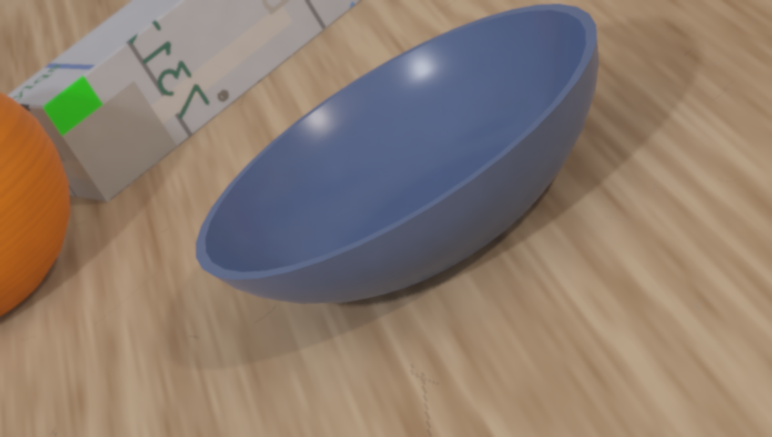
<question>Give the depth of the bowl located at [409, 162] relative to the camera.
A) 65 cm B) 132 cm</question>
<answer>A</answer>
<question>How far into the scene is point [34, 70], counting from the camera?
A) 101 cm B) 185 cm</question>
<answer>A</answer>
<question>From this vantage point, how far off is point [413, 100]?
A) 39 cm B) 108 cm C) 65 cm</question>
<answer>C</answer>
